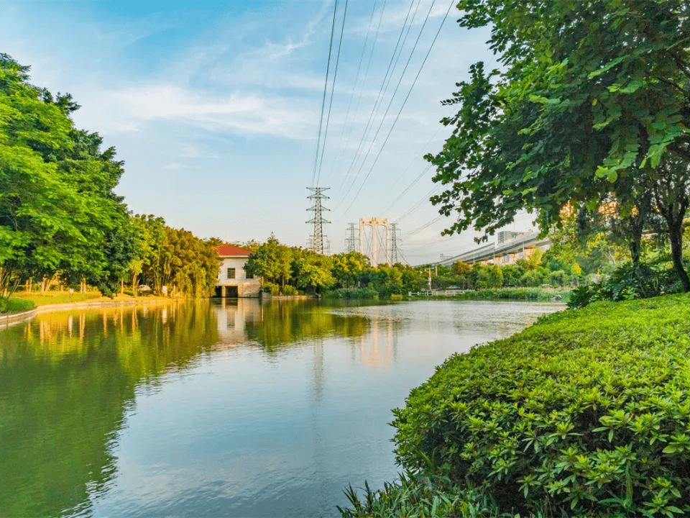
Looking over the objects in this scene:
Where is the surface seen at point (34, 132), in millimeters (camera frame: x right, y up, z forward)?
(-10949, 4454, 16432)

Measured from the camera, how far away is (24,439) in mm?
4461

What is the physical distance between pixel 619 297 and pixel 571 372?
1016 cm

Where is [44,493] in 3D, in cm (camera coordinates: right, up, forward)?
(-217, -169, 337)

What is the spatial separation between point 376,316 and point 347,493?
16621 millimetres

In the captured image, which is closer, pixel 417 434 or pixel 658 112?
pixel 417 434

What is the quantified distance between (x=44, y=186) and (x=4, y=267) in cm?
680

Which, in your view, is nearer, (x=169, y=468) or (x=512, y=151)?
(x=169, y=468)

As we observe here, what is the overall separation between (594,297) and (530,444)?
1168cm

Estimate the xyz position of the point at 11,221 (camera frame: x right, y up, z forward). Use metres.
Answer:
(-12.15, 1.35, 16.99)

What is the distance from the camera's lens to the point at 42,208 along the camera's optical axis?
16.2 m

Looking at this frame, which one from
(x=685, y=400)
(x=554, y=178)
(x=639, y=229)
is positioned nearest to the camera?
(x=685, y=400)

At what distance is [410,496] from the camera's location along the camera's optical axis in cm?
234

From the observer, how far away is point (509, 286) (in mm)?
50820

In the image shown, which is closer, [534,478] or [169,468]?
[534,478]

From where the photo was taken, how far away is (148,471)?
3776 mm

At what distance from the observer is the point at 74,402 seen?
5760 millimetres

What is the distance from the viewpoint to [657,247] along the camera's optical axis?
13.5m

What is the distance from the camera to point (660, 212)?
10.3 metres

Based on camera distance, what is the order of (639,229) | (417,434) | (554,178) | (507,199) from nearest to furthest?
(417,434)
(554,178)
(507,199)
(639,229)

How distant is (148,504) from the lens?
3.24m

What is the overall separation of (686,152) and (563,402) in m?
4.87

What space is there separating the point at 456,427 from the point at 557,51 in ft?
11.5
